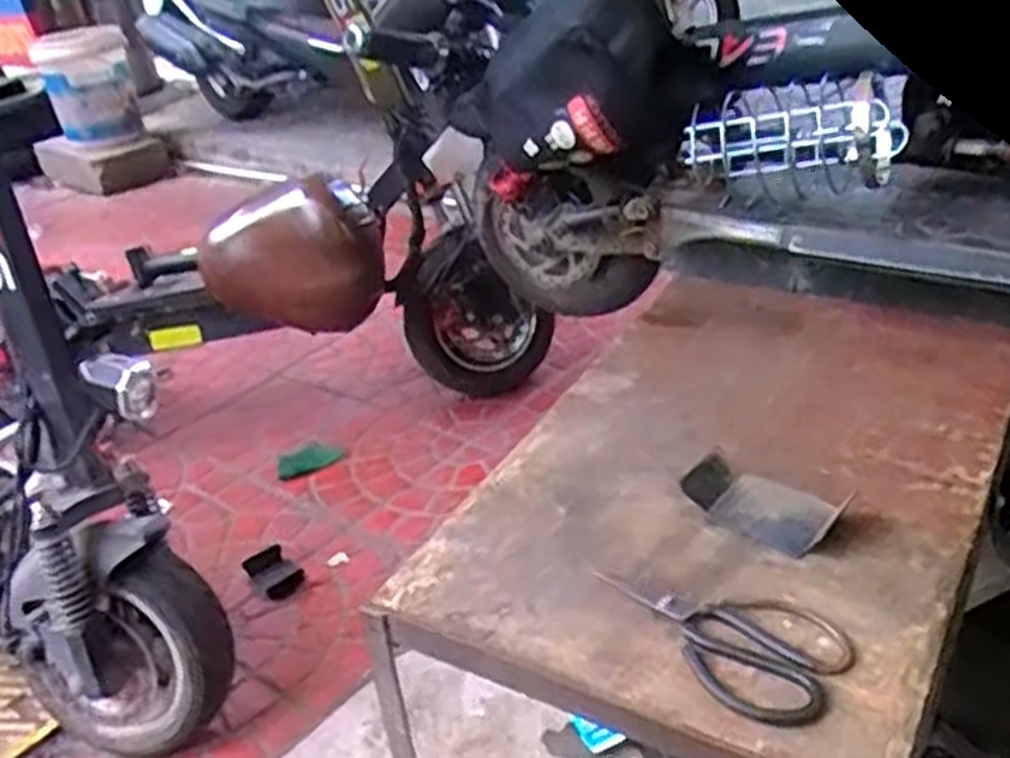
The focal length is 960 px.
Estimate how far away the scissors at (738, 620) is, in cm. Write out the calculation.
Opposite edges: (595, 575), (855, 661)
True span across the view ~ 17.1 cm
Span in pixels = sqrt((855 - 595)**2 + (661 - 575)**2) = 274 px
Depth = focal length * true span / span in pixels = 960 * 17.1 / 274 = 59.9 cm
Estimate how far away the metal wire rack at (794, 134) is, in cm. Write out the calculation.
Opposite edges: (680, 157), (905, 126)
True span across the view ~ 21.7 cm
Span in pixels = sqrt((905 - 680)**2 + (157 - 126)**2) = 227 px
Depth = focal length * true span / span in pixels = 960 * 21.7 / 227 = 91.8 cm
